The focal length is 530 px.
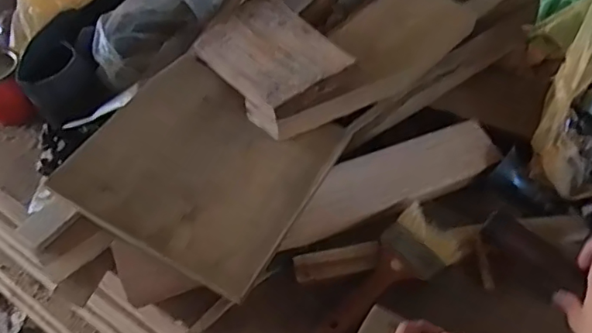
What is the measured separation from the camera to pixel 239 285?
0.517 m

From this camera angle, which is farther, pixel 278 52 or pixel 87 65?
pixel 87 65

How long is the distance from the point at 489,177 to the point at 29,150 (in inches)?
24.51

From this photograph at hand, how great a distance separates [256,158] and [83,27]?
366mm

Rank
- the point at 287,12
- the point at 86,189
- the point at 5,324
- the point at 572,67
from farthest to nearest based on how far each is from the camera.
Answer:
the point at 5,324, the point at 287,12, the point at 572,67, the point at 86,189

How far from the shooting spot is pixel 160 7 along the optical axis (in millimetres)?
824

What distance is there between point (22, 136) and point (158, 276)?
0.380 meters

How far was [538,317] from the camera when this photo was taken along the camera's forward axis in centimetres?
54.8

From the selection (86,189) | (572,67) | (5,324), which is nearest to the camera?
(86,189)

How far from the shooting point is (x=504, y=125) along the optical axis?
73.8 cm

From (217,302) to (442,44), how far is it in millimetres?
430

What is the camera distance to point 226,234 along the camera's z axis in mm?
553

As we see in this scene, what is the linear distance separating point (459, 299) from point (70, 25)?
64.9 centimetres

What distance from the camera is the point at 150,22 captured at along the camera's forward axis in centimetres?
81.0

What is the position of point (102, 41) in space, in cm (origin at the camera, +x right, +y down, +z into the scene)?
(-27.5, -17.8, 75.3)

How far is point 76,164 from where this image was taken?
23.31 inches

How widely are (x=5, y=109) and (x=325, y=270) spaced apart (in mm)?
554

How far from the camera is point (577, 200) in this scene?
63.3cm

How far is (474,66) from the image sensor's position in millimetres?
731

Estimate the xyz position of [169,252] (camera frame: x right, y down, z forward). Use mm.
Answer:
(-130, 89, 543)

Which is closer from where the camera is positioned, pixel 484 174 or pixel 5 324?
pixel 484 174

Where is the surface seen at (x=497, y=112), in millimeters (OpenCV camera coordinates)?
(281, -75, 739)
